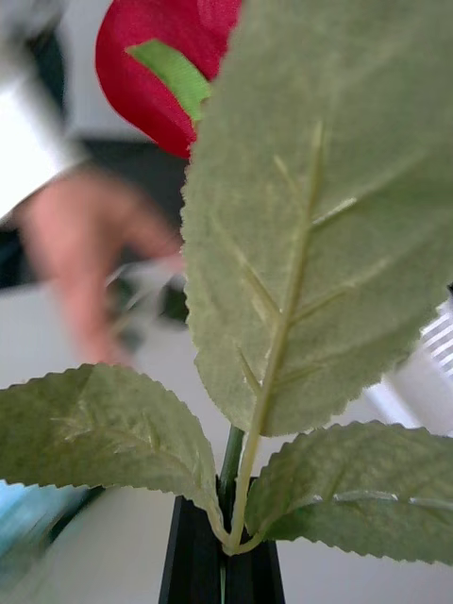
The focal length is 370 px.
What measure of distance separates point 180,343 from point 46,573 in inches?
13.19

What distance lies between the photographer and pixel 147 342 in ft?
1.940

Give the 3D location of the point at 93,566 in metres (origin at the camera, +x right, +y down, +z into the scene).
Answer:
(-0.142, 0.288, 0.398)

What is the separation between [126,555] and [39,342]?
0.977 feet

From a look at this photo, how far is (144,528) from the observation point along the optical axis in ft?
1.434

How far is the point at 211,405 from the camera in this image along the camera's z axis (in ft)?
1.864

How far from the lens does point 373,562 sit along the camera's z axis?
51.4 centimetres

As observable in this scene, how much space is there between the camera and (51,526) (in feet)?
1.190

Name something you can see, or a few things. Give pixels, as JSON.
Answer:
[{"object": "red flower", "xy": [127, 87]}]

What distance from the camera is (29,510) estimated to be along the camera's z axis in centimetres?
32.5

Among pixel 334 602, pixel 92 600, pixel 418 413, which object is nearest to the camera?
pixel 92 600

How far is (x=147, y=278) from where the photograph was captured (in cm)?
66.9

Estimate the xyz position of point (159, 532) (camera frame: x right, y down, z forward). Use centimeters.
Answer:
(-7.8, 27.7, 43.9)

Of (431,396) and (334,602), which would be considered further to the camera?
(431,396)

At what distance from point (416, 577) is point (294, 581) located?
20.1 centimetres

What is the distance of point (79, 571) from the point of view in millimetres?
391

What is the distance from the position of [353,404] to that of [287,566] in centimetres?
29.9

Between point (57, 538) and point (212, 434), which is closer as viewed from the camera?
point (57, 538)
